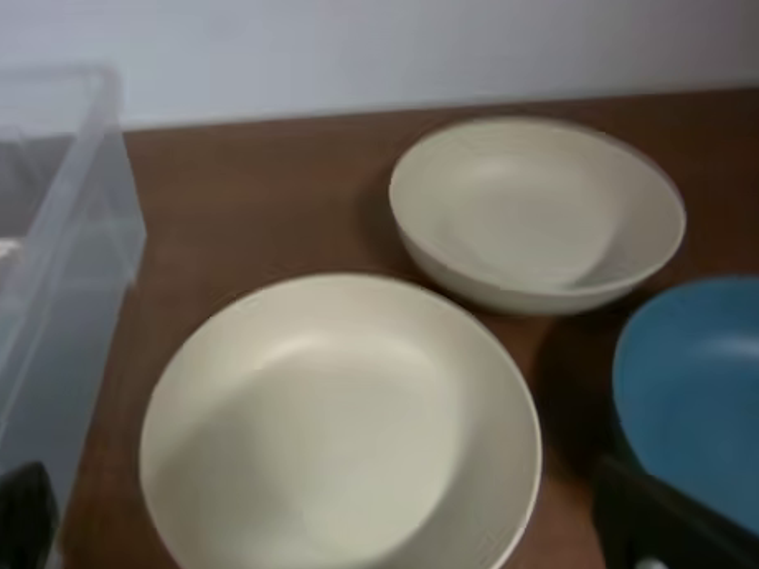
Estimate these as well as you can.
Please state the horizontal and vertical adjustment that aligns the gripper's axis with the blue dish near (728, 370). 25.6cm right, 10.6cm down
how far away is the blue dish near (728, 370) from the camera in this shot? around 32.6cm
